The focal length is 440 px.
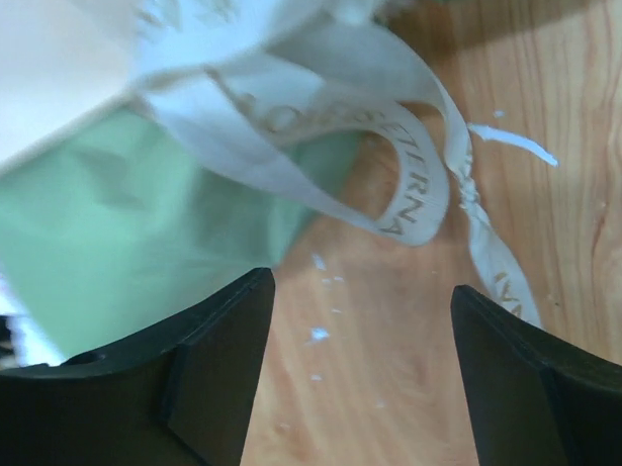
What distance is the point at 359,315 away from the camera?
211 mm

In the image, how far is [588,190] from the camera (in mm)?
138

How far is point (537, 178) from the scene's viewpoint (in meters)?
0.147

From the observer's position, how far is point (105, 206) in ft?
0.533

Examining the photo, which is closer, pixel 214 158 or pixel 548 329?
pixel 214 158

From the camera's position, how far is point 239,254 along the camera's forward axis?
16.8cm

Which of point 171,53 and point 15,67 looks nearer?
point 171,53

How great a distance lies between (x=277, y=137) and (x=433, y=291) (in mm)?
105

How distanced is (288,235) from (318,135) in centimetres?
5.0

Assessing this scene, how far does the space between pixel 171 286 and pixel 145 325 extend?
0.098 ft

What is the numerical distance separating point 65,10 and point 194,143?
0.077 m

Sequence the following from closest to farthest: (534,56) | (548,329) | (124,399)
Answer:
1. (124,399)
2. (534,56)
3. (548,329)

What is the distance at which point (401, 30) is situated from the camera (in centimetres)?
16.1

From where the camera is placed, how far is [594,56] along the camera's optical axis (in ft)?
0.416

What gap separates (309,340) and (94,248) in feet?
0.379

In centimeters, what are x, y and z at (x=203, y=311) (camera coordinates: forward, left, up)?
(11.3, 2.6, -2.0)

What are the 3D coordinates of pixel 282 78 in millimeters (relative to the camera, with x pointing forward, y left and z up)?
(102, 6, 36)

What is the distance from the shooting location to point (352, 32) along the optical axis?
0.356 feet

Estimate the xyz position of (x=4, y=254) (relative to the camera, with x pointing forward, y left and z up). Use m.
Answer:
(0.200, 0.130, -0.009)

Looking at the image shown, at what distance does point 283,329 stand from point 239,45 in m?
0.178

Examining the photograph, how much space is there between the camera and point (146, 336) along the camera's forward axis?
96 mm

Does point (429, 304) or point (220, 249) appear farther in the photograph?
point (429, 304)

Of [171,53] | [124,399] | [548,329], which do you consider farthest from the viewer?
[548,329]
